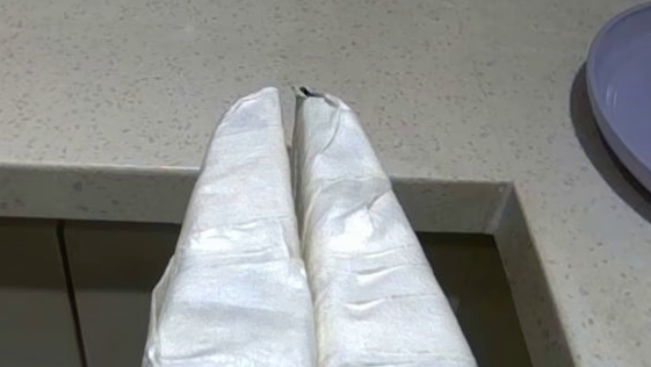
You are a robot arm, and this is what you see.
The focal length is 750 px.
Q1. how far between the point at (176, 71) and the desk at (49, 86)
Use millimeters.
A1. Approximately 67 mm

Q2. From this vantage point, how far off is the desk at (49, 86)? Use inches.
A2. Approximately 14.5 in

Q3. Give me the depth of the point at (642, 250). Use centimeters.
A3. Approximately 34.7 cm

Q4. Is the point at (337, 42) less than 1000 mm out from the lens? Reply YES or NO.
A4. YES

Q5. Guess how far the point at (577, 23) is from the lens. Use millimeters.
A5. Approximately 450 mm

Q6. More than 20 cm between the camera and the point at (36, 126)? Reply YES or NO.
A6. YES

